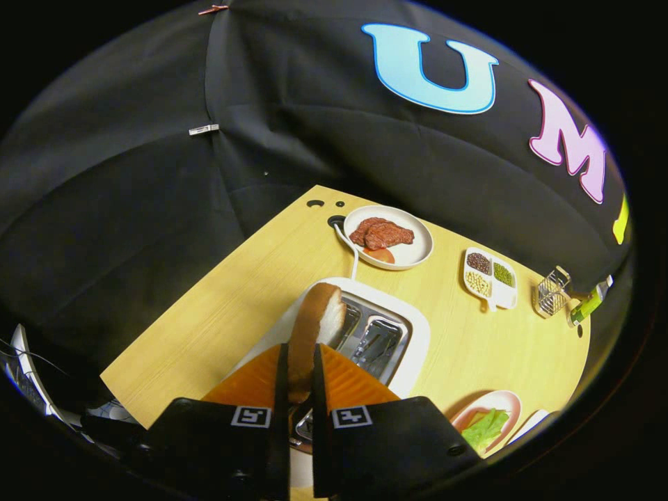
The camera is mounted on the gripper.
Prompt: Is it the case that the surface at 303,166 is closer to the camera than the surface at 449,346? Write 1 for yes and 0 for no.
Response: 0

Prompt: Of the surface at 371,418 and the surface at 220,213, is the latter farther from the camera? Write 1 for yes and 0 for no.
Response: 1

Prompt: Which is closest to the camera between the surface at 348,167 and the surface at 271,385?
Response: surface at 271,385

Prompt: How far back from the lens is the surface at 190,255 in inches?
Response: 26.9

